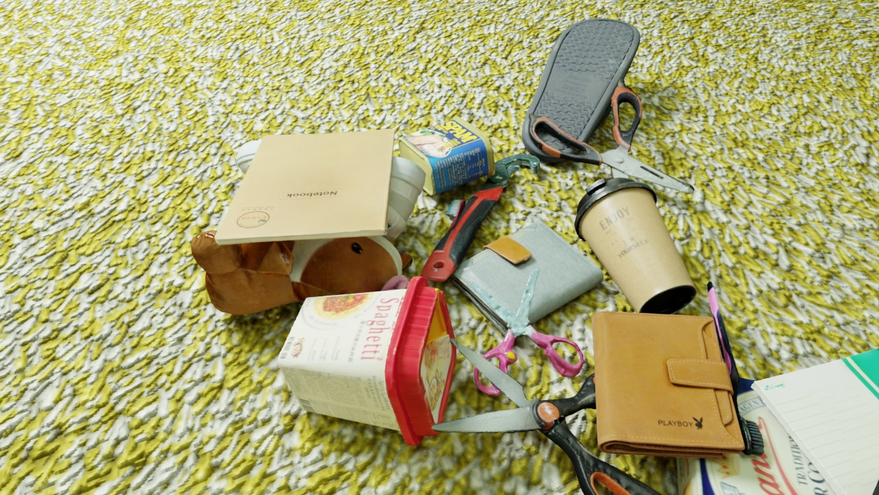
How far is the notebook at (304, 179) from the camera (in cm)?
61.6
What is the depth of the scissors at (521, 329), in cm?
59.3
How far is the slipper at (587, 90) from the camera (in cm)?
88.6
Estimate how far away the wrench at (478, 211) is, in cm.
72.8
